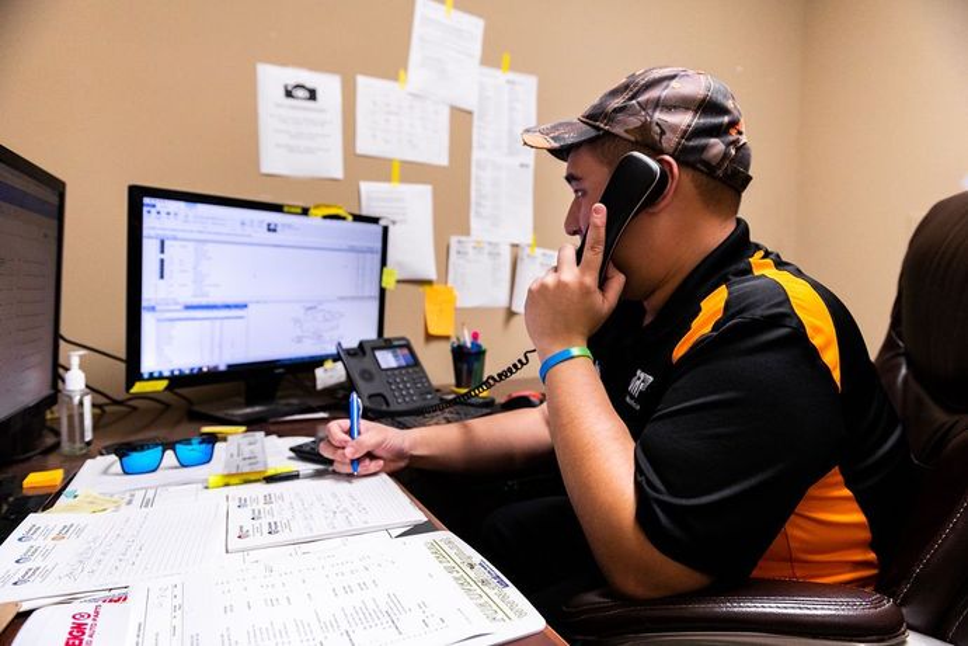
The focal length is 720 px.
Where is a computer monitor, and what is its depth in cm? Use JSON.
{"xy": [244, 295], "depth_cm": 128.2}
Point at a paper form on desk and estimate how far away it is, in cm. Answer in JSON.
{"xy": [314, 510], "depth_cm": 84.8}
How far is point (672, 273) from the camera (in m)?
0.962
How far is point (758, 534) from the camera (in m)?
0.776
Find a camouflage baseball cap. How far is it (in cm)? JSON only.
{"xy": [664, 121], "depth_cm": 90.7}
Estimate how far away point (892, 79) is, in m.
1.785
